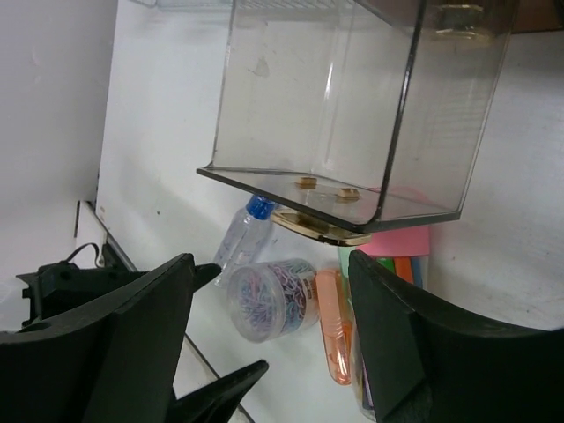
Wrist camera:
how far away is the spot at pixel <251, 409> from the camera in this shot
Report lengths in centimetres. Answer in a sentence.

The distance from the camera to the spot at pixel <251, 409> is 34.9 centimeters.

how far away is the spot at pixel <274, 218> from the camera in this shot
Report lengths in centimetres. Answer in a sentence.

The distance from the camera to the spot at pixel <274, 218> is 13.9 centimeters.

how far away is the spot at pixel <95, 70> from the camera in this shot
Report lengths in centimetres. Answer in a sentence.

The distance from the camera to the spot at pixel <95, 70> is 74.7 centimeters.

how far away is the spot at pixel <22, 27> from the camera in this shot
Report lengths in centimetres. Answer in a sentence.

The distance from the camera to the spot at pixel <22, 27> is 64.5 centimeters.

how far away is the spot at pixel <204, 55> from the camera in this shot
Report lengths in centimetres. Answer in a sentence.

The distance from the camera to the spot at pixel <204, 55> is 40.9 centimeters.

how far away is the spot at pixel <330, 288> from the camera in this shot
Report lengths in centimetres. Answer in a sentence.

The distance from the camera to the spot at pixel <330, 288> is 25.7 centimeters.

What's the distance to the spot at pixel <185, 123> from the camera position, in centimetres? Answer in a sentence.

The distance between the camera and the spot at pixel <185, 123> comes out to 44.3 centimeters.

